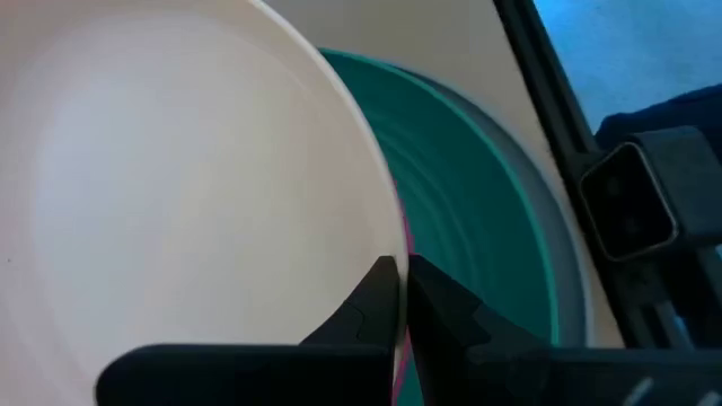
For the surface at (337, 70) versus the surface at (262, 126), the deeper object is the surface at (337, 70).
Of the surface at (183, 19) and the surface at (123, 208), the one with the larger depth is the surface at (123, 208).
The vector from the surface at (262, 126) to the surface at (183, 19) has a length of 4.0 centimeters.
